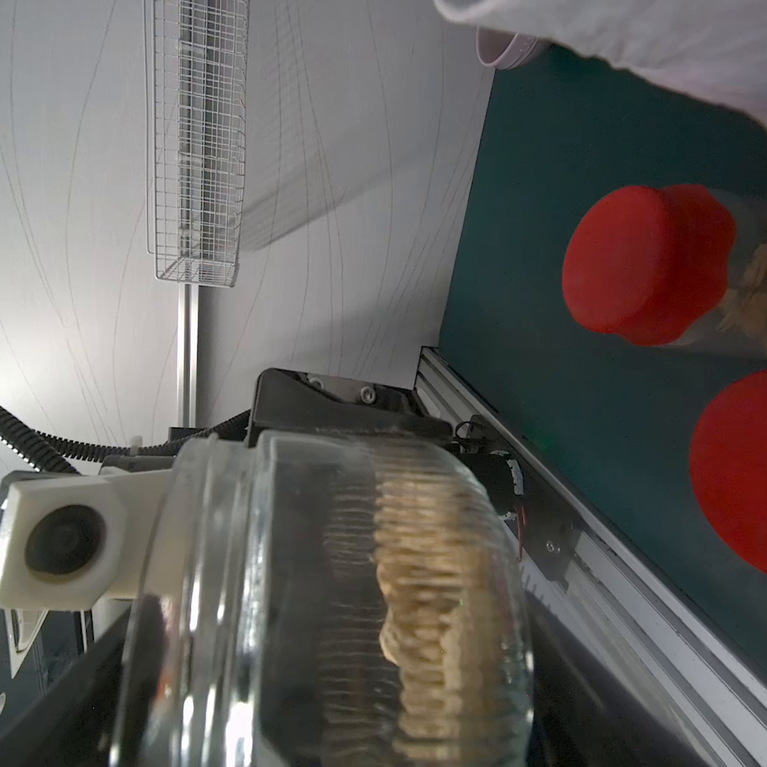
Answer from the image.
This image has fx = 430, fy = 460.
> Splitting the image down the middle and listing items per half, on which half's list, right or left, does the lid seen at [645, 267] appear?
right
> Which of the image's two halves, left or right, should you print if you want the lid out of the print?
left
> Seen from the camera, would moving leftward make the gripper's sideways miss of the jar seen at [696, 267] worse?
yes
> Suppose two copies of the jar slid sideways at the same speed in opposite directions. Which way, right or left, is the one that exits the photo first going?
right
